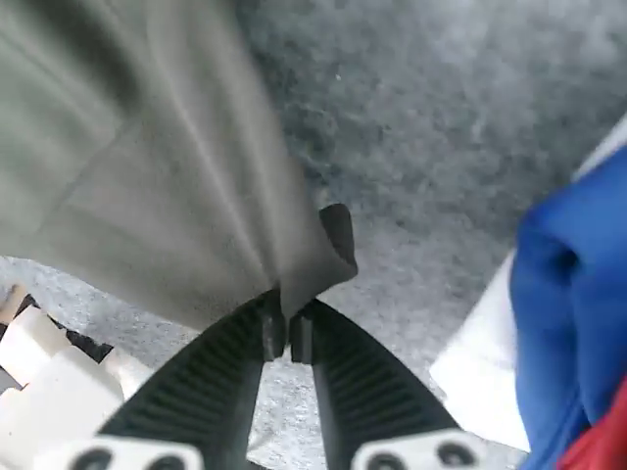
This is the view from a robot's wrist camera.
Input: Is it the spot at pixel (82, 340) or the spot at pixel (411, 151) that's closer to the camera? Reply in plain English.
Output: Comparing the spot at pixel (82, 340) with the spot at pixel (411, 151), the nearer to the camera is the spot at pixel (411, 151).
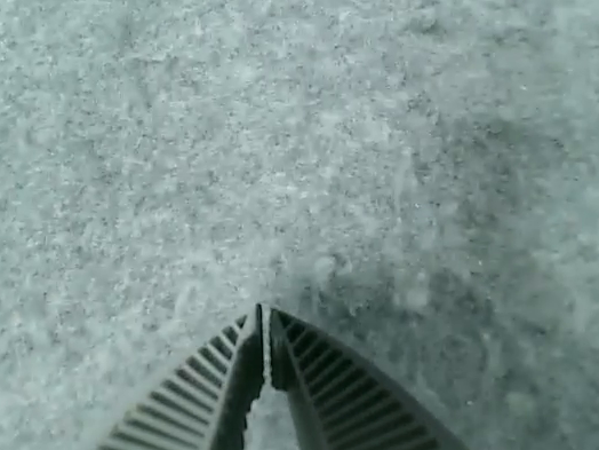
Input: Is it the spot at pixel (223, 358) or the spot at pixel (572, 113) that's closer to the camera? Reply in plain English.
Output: Comparing the spot at pixel (223, 358) with the spot at pixel (572, 113), the nearer to the camera is the spot at pixel (223, 358).
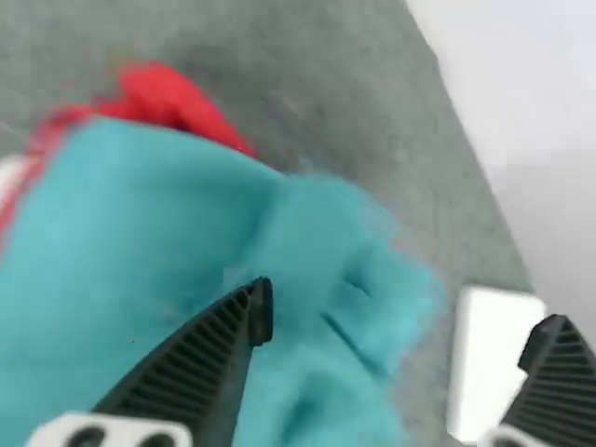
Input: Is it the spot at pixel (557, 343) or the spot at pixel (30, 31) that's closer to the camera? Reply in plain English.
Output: Comparing the spot at pixel (557, 343) with the spot at pixel (30, 31), the nearer to the camera is the spot at pixel (557, 343).
